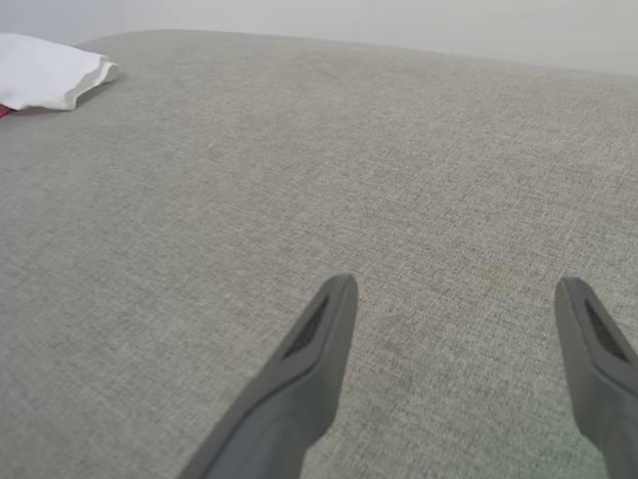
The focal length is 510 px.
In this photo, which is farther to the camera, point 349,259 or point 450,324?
point 349,259

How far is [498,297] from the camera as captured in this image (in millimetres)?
143

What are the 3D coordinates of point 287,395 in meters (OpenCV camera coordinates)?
(-0.004, 0.024, 0.083)

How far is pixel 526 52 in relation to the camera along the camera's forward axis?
46.4 centimetres

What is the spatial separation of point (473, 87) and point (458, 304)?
152 millimetres

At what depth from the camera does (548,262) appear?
0.15 meters

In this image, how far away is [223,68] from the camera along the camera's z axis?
362 millimetres

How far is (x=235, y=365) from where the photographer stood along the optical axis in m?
0.16

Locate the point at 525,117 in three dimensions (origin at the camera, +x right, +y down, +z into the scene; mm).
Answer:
(93, -56, 216)

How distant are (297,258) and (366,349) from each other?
4.8 cm

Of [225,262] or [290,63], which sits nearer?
[225,262]

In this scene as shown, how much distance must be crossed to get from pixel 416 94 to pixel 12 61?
0.910ft

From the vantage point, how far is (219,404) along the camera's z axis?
149 mm

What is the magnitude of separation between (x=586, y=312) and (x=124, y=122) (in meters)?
0.29

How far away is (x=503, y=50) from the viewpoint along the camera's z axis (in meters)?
0.48

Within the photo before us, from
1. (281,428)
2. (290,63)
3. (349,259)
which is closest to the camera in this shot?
(281,428)

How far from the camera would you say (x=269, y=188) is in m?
0.22
